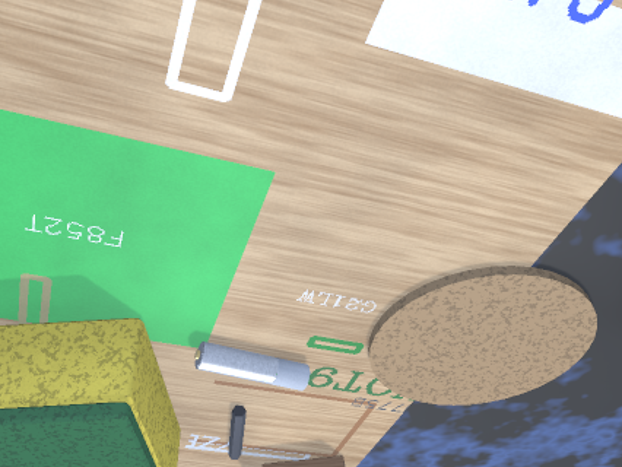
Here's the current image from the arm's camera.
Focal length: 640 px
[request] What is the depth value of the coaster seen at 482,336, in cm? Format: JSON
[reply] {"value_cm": 24.3}
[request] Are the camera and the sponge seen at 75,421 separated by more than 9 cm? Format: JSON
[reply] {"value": true}
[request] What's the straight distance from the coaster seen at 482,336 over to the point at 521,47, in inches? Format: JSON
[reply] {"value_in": 4.7}
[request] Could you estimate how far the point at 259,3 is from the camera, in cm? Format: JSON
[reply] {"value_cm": 14.8}
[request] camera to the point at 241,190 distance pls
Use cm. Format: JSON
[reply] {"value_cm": 18.9}
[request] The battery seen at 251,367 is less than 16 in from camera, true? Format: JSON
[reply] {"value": true}
